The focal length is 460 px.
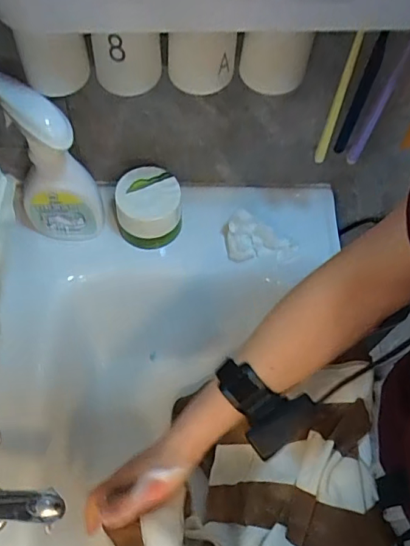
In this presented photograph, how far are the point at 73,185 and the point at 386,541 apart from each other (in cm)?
54.4

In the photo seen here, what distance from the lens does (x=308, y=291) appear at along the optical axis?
41.7 cm

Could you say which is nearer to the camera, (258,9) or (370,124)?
(258,9)

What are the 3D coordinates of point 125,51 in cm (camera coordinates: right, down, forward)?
(-7.3, -18.0, 47.2)

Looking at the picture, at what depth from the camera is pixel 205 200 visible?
702 millimetres

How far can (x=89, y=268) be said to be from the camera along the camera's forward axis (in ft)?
2.171

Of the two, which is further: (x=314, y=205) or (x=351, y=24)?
(x=314, y=205)

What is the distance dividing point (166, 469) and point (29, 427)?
0.211 metres

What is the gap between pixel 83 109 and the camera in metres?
0.593

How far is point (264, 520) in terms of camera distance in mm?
493

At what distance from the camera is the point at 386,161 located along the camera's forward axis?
71.6 centimetres

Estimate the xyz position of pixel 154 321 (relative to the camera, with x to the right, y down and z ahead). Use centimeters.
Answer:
(-7.7, 8.1, 69.7)

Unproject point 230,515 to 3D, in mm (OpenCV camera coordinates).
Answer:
(36, 323, 558)

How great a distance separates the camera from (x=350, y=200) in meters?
0.763

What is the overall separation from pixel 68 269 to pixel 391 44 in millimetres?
430

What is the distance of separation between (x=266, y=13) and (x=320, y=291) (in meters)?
0.210

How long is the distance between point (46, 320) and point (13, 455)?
21.8 cm

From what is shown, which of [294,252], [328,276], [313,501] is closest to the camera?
[328,276]

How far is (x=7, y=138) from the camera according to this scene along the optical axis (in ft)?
2.116

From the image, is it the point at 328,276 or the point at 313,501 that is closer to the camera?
the point at 328,276

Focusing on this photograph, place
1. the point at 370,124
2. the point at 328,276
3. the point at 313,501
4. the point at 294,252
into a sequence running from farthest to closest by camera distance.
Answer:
the point at 294,252, the point at 370,124, the point at 313,501, the point at 328,276

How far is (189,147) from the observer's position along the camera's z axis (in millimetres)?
680

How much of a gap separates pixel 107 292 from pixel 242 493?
1.109 ft
